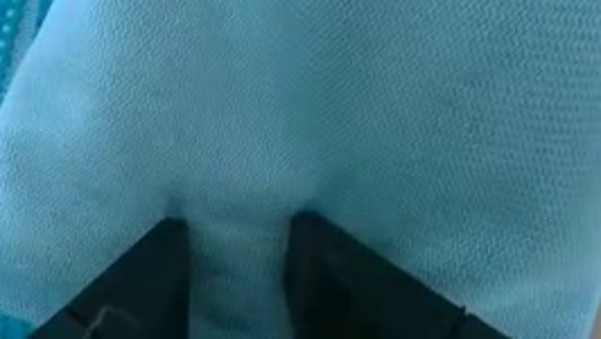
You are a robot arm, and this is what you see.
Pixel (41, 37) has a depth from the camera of 4.1 inches.
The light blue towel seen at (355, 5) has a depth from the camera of 4.0 inches.
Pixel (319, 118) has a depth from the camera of 4.1 inches.
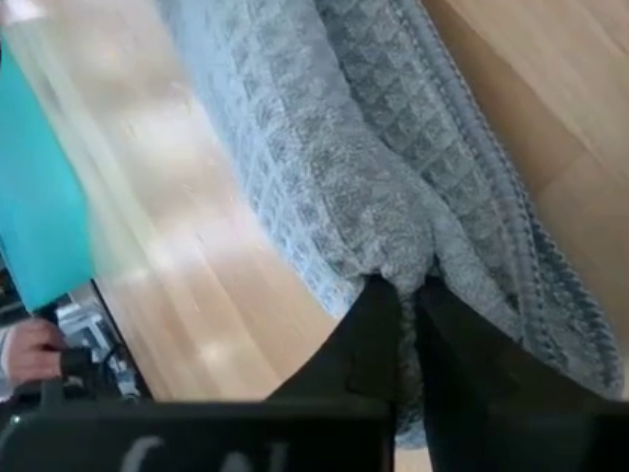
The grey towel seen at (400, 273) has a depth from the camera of 3.9 inches.
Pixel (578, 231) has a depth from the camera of 3.7 inches.
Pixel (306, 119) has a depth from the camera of 4.6 inches.
